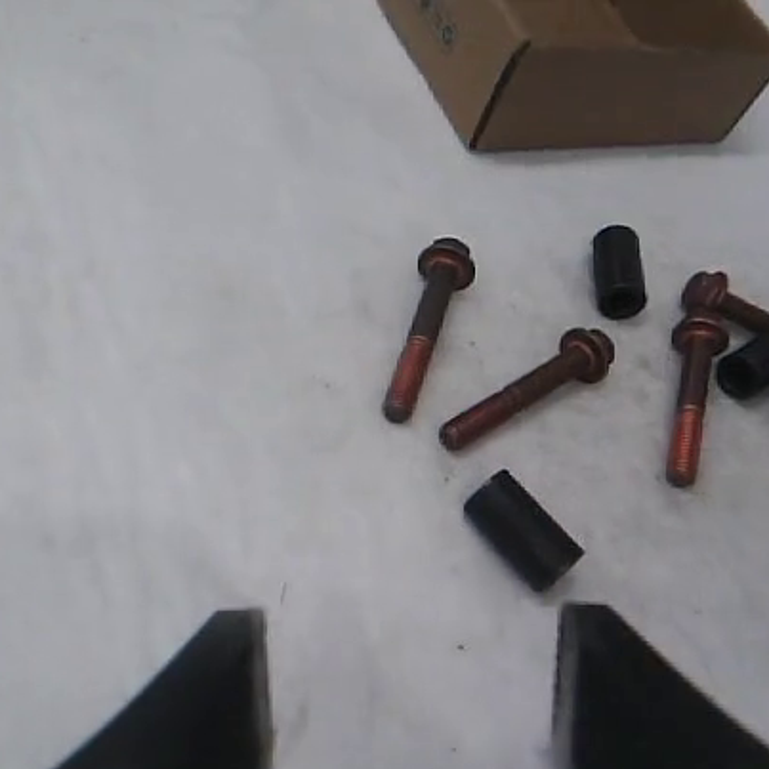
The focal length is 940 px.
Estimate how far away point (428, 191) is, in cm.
35.2
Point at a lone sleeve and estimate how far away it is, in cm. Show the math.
Pixel: (523, 527)
Edges: (478, 488), (563, 573)
Size in the image = sqrt((563 - 478)^2 + (573 - 488)^2) = 120 px
Real size ≈ 3.3 cm
Depth = focal length * real size / size in the image = 940 * 3.3 / 120 = 25.9 cm
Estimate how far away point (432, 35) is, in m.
0.39
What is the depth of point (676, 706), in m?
0.09
